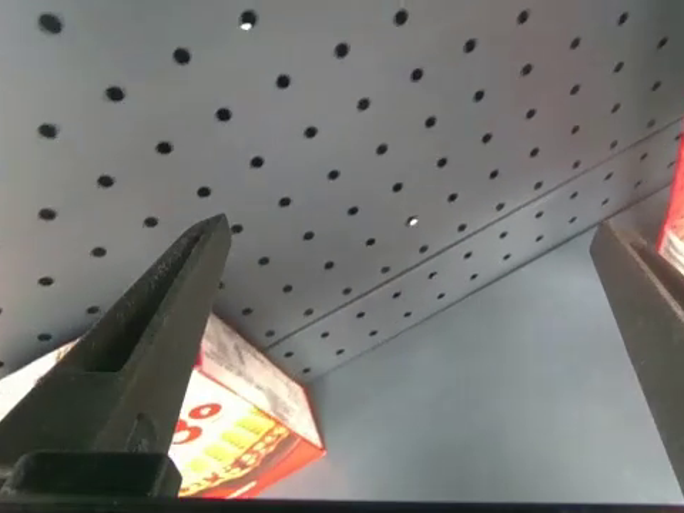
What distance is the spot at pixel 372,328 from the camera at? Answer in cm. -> 29.6
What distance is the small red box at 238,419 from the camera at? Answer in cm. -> 21.8
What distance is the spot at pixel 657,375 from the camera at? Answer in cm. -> 9.2
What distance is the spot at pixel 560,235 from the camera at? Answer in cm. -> 29.8
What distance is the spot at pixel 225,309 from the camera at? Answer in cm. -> 24.2
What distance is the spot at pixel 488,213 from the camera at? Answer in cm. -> 26.0
